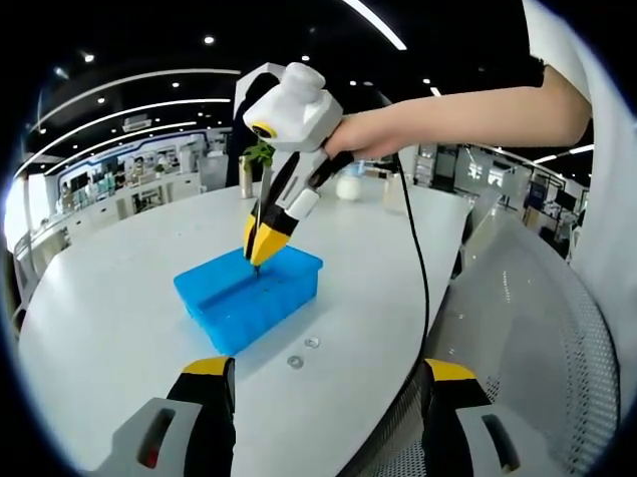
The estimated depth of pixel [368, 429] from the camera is 12.0 cm.
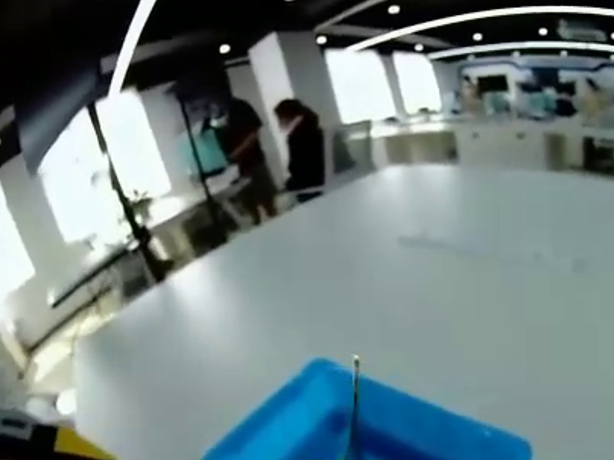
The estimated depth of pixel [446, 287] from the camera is 35.6 cm.
